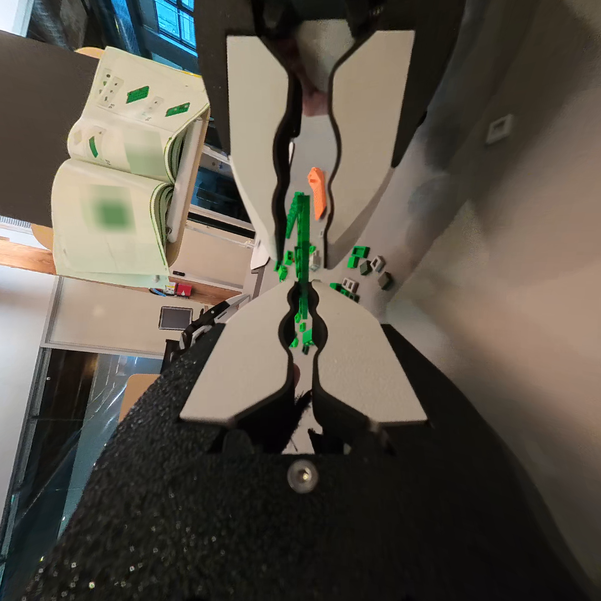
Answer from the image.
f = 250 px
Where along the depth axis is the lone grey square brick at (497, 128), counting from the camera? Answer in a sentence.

It's about 0.107 meters away.

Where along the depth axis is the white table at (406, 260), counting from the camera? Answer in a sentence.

It's about 0.141 meters away.

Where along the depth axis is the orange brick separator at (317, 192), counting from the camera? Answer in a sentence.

It's about 0.277 meters away.

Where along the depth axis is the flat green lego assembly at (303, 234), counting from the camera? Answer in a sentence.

It's about 0.121 meters away.

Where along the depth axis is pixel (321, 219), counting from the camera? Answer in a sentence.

It's about 0.266 meters away.

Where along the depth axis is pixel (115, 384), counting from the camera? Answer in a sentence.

It's about 3.504 meters away.

